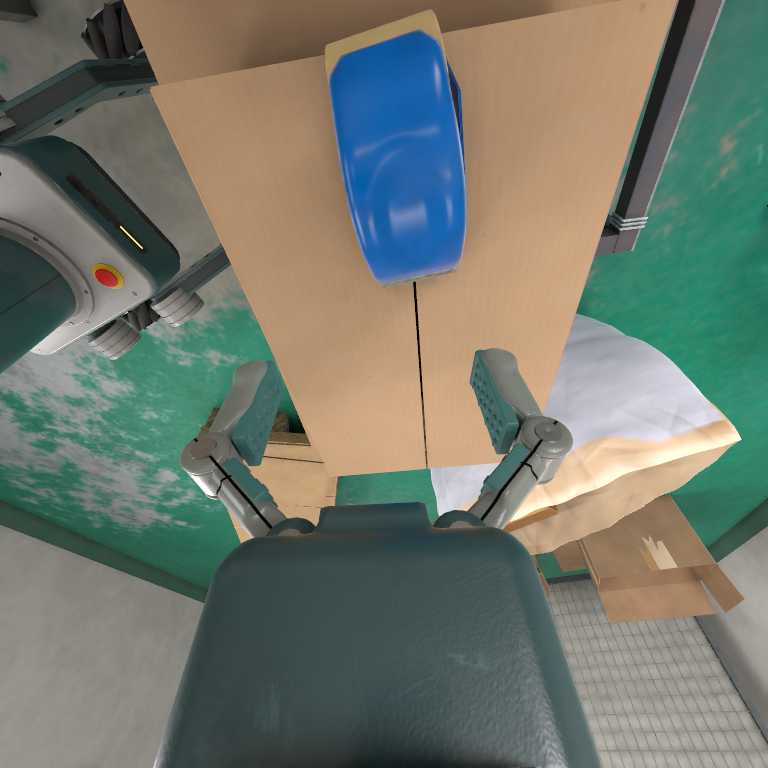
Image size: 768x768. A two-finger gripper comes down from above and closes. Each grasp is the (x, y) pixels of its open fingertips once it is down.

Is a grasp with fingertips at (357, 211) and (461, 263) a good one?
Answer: No

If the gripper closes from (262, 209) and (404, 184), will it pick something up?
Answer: No

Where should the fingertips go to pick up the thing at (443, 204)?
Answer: [[331, 201], [478, 163]]

